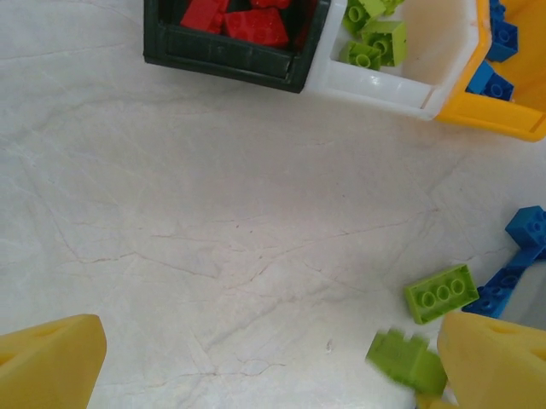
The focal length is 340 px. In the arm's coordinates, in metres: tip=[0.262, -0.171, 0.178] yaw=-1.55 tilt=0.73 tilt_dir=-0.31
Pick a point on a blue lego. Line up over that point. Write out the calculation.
Blue lego: pixel (503, 48)
Where the gripper would land: (207, 302)
Error right in the image ≈ 0.280 m
Error up in the image ≈ 0.241 m
Image right, in the arm's axes = (cos(yaw), sin(yaw)) = (cos(-1.55), sin(-1.55)) = (0.021, -1.000)
Image up, in the arm's axes = (-sin(yaw), cos(yaw)) = (1.000, 0.021)
Move = error right × image right + error up × image up = 0.280 × (0.021, -1.000) + 0.241 × (1.000, 0.021) = (0.247, -0.275) m
New position = tip + move = (0.262, -0.171) + (0.247, -0.275) = (0.509, -0.446) m
Distance to move = √(0.247² + (-0.275)²) = 0.370 m
Lined up already (within 0.02 m)? 0.370 ≥ 0.02, so no
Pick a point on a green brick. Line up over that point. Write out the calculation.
Green brick: pixel (450, 290)
Where the gripper would land: (207, 302)
Error right in the image ≈ 0.201 m
Error up in the image ≈ 0.007 m
Image right, in the arm's axes = (cos(yaw), sin(yaw)) = (cos(-1.55), sin(-1.55)) = (0.021, -1.000)
Image up, in the arm's axes = (-sin(yaw), cos(yaw)) = (1.000, 0.021)
Move = error right × image right + error up × image up = 0.201 × (0.021, -1.000) + 0.007 × (1.000, 0.021) = (0.011, -0.201) m
New position = tip + move = (0.262, -0.171) + (0.011, -0.201) = (0.273, -0.372) m
Distance to move = √(0.011² + (-0.201)²) = 0.201 m
Lined up already (within 0.02 m)? 0.201 ≥ 0.02, so no
